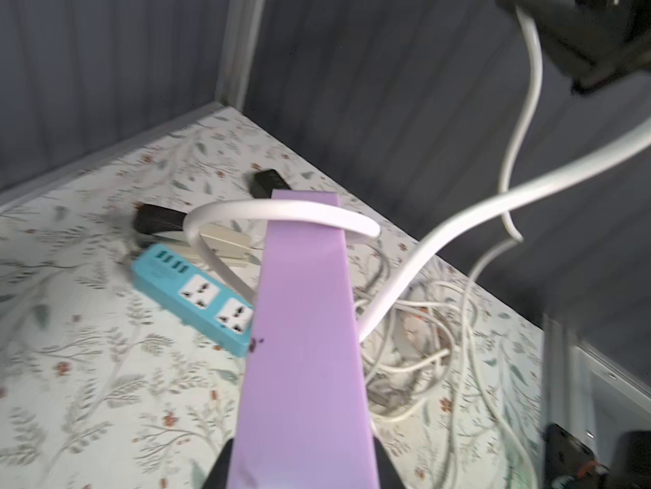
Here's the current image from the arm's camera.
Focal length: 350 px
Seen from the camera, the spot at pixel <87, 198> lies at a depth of 0.440 metres.
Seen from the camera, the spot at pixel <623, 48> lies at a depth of 0.229 metres.
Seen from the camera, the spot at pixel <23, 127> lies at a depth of 0.401 metres.
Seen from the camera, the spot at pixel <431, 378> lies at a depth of 0.477 metres.
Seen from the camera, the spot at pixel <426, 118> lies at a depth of 0.588 metres.
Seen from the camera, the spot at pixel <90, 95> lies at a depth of 0.459 metres.
